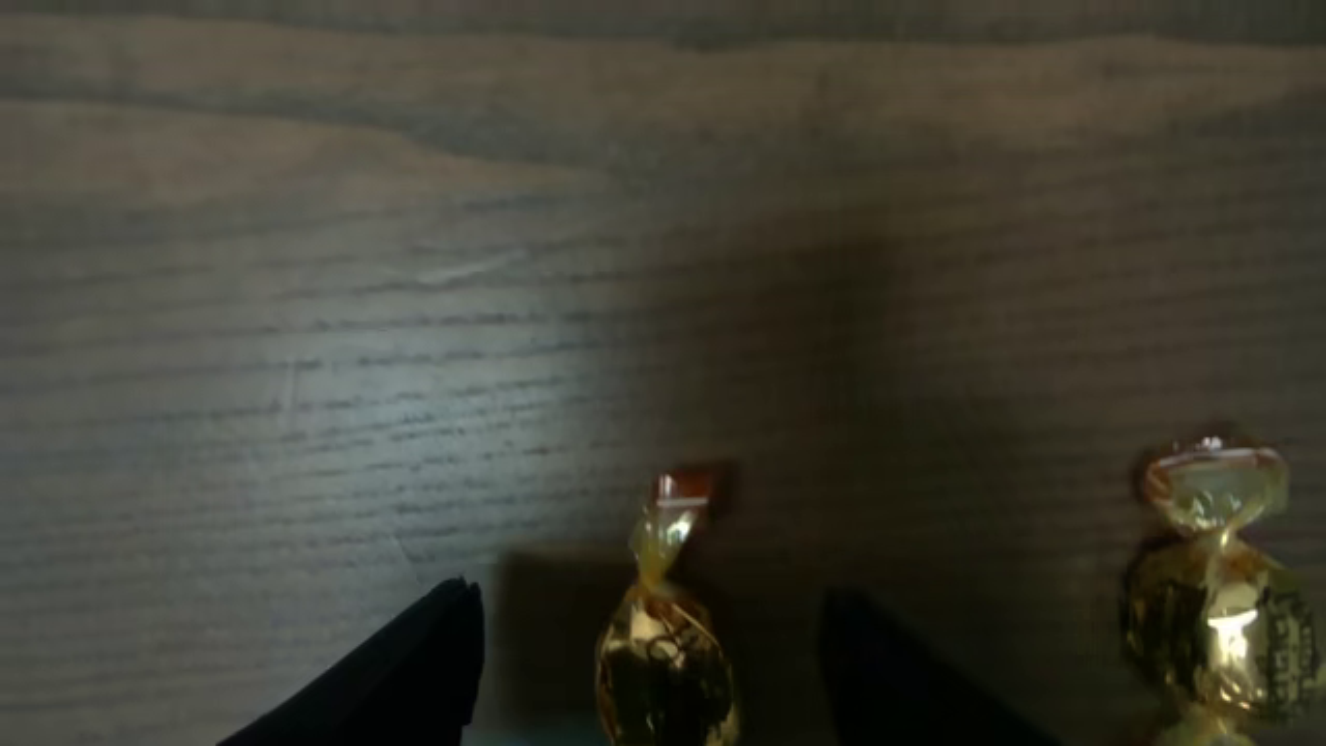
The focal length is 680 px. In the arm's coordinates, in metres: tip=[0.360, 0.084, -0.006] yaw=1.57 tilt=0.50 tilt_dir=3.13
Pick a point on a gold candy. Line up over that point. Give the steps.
Gold candy: at (664, 662)
Going straight down, the gripper lands at: (661, 584)
Offset right in the picture ~ 0.000 m
Offset up in the picture ~ -0.011 m
Picture right, in the arm's axes = (cos(yaw), sin(yaw)) = (cos(1.57), sin(1.57)) = (0.001, 1.000)
Picture up, in the arm's axes = (-sin(yaw), cos(yaw)) = (-1.000, 0.001)
Move = offset right * picture right + offset up * picture up = 0.000 * (0.001, 1.000) + (-0.011) * (-1.000, 0.001) = (0.011, 0.000) m
Goal = tip + move = (0.360, 0.084) + (0.011, 0.000) = (0.371, 0.084) m
Length of the move = sqrt(0.011**2 + 0.000**2) = 0.011 m
Lined up before moving (within 0.02 m)? 0.011 < 0.02, so yes
